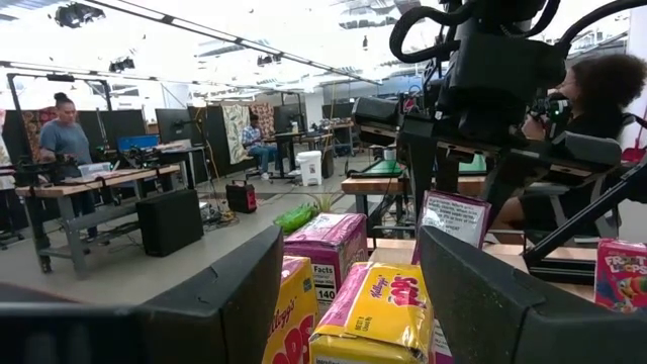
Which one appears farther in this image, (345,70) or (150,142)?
(345,70)

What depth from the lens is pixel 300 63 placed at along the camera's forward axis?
219.68 inches

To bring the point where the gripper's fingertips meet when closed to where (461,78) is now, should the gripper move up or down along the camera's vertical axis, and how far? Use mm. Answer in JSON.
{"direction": "up", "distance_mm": 86}

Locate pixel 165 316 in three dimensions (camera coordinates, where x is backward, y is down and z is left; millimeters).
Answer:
(-40, 16, 20)

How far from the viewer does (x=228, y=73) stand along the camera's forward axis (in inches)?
222.33

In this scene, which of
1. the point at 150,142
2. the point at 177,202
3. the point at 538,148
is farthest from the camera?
the point at 150,142

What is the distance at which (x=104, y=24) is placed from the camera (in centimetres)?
463.3

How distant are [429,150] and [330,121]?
5688 millimetres

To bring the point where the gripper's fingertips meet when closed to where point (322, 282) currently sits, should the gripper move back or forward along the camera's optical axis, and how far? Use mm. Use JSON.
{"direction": "forward", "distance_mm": 127}

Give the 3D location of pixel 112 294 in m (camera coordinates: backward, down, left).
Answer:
(-2.754, 0.935, 1.809)

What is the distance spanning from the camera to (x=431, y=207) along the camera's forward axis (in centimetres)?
23.6

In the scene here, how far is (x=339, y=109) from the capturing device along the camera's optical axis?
589.2 centimetres

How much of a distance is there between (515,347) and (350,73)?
5.834 m

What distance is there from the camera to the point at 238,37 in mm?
5001

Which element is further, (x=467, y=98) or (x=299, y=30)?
(x=299, y=30)

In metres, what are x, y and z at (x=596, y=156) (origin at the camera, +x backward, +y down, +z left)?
(-0.218, -0.019, -0.183)

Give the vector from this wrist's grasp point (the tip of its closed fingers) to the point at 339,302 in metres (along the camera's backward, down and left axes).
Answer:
(-0.031, 0.032, 0.004)

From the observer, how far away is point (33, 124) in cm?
365.9

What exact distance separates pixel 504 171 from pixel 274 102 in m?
5.951

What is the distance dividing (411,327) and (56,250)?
4370 millimetres

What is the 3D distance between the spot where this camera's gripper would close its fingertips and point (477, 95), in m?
0.157

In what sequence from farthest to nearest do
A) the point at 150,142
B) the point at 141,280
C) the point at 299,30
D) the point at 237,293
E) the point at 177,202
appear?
the point at 299,30
the point at 150,142
the point at 177,202
the point at 141,280
the point at 237,293

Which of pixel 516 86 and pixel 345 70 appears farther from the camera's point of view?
pixel 345 70

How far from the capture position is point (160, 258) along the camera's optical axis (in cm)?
342.5

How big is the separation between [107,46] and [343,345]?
5985 mm

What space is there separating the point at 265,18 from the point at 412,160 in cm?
559.5

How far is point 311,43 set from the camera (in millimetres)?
5375
